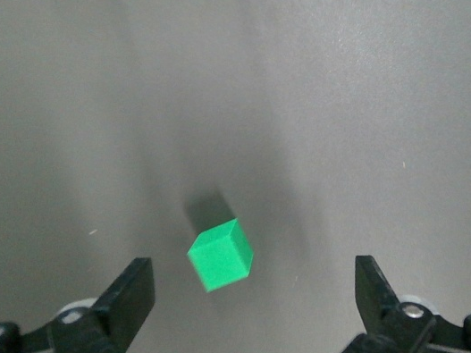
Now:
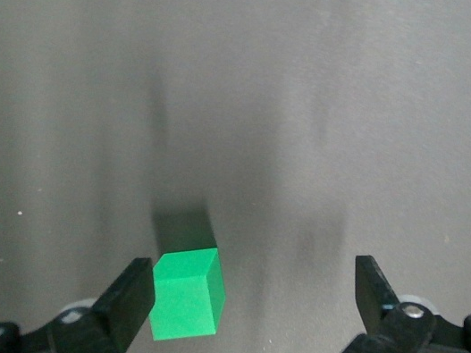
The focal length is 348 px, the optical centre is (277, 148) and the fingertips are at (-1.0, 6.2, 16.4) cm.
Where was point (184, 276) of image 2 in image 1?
[215, 239]
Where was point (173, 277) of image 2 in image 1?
[207, 242]
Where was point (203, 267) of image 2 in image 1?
[227, 231]
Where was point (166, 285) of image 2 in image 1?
[203, 248]
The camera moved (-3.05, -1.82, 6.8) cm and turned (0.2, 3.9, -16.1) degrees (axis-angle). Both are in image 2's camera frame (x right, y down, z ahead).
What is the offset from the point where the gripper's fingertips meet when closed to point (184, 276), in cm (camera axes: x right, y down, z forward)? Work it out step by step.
In image 1: (215, 239)
Lens distortion: small
With the camera's turn undone = (215, 239) rotated by (-0.2, -3.9, 16.1) degrees = (167, 217)
Disparity in y = 217 - 276 = -59 px
Pixels from centre = 217 - 148 = 69 px
Depth = (focal length · move down - pixels from centre · move ahead) / disparity = (348 · (-1.82) - 69 · 6.8) / (-59) = (-633.36 - 469.2) / (-59) = -1102.56 / (-59) = 18.7 cm
Right of the camera = (x - centre x) · depth / focal length = (184 - 277) · 18.7 / 348 = -5.0 cm
Down from the camera = (y - centre y) · depth / focal length = (276 - 148) · 18.7 / 348 = 6.9 cm
Offset = (right, down, depth) - fingertips = (-5.0, 6.9, 18.7) - (-1.0, 6.2, 16.4) = (-4.0, 0.7, 2.3) cm
Is that point where the fingertips would close? no
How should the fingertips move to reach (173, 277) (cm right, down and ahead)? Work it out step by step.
In image 1: (207, 242)
Lens distortion: small
With the camera's turn undone = (207, 242) rotated by (-0.2, -3.9, 16.1) degrees = (158, 218)
Disparity in y = 218 - 277 = -59 px
Pixels from centre = 218 - 148 = 70 px
Depth = (focal length · move down - pixels from centre · move ahead) / disparity = (348 · (-1.82) - 70 · 6.8) / (-59) = (-633.36 - 476) / (-59) = -1109.36 / (-59) = 18.8 cm
Right of the camera = (x - centre x) · depth / focal length = (173 - 277) · 18.8 / 348 = -5.6 cm
Down from the camera = (y - centre y) · depth / focal length = (277 - 148) · 18.8 / 348 = 7.0 cm
Offset = (right, down, depth) - fingertips = (-5.6, 7.0, 18.8) - (-1.0, 6.2, 16.4) = (-4.6, 0.8, 2.4) cm
Is that point where the fingertips would close? no
